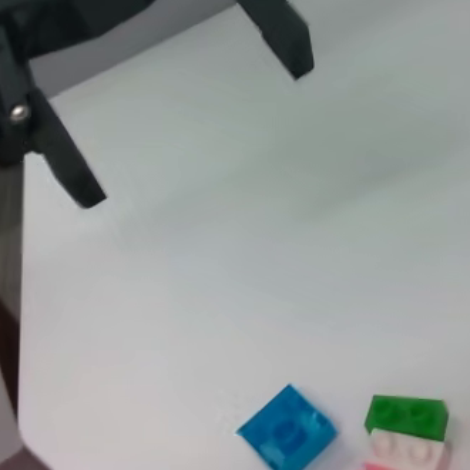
Distance between the blue block seen at (289, 432) and the green block seen at (422, 418) please
Report lengths in inches. Round it. Digits only.
=> 2
Would a 1 inch slot accommodate the green block seen at (422, 418) widthwise? (Y/N)
=> Y
Could you estimate how far the blue block seen at (289, 432) is from the camera? Report lengths in inches. Round it. Digits only.
=> 14
